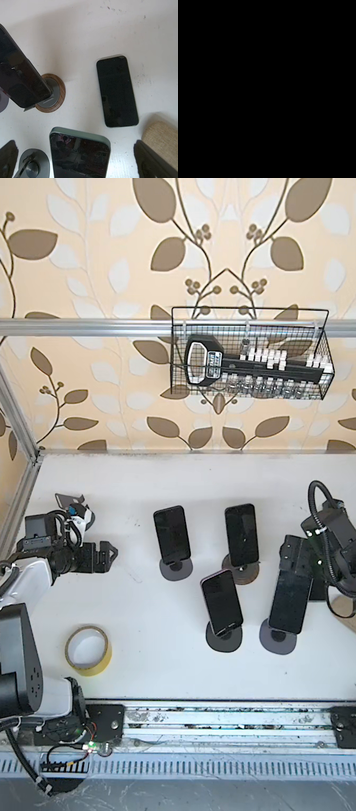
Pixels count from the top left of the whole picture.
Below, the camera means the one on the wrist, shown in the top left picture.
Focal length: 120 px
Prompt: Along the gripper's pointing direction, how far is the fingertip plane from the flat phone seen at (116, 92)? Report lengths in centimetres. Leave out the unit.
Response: 16.0

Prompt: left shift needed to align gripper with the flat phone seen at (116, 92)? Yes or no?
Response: no

